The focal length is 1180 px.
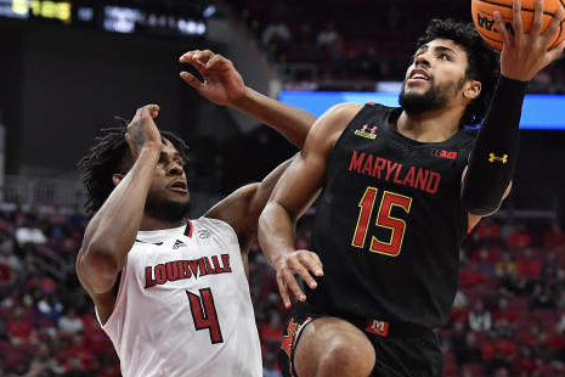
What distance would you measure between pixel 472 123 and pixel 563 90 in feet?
67.4

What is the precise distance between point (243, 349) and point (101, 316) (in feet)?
2.31

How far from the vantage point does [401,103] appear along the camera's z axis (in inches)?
201

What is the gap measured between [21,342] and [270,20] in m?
14.7

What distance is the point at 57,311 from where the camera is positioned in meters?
17.7

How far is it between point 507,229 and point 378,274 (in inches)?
816

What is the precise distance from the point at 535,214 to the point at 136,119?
21.5 metres

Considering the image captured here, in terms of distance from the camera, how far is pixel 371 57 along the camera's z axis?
2674 cm

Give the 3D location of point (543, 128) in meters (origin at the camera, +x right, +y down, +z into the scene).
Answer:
(5.55, -1.28, 24.99)

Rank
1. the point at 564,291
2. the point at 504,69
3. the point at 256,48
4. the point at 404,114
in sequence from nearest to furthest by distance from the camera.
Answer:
the point at 504,69 < the point at 404,114 < the point at 564,291 < the point at 256,48

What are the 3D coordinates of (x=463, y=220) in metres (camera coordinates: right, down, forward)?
(0.77, 0.14, 5.00)

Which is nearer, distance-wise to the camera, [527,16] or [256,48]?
[527,16]

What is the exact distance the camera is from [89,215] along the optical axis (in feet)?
75.7

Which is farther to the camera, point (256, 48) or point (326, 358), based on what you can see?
point (256, 48)

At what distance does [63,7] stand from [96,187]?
2130 cm

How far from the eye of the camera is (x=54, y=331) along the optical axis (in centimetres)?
1689

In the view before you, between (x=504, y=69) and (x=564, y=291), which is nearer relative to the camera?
(x=504, y=69)

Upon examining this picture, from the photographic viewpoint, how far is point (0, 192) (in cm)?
2389

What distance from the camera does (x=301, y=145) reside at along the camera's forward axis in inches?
219

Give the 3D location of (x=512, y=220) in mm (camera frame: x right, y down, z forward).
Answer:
(4983, 699, 25540)

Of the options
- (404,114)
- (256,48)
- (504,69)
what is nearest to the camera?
(504,69)

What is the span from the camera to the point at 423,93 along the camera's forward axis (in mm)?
5039

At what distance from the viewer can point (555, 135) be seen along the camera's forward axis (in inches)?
1140
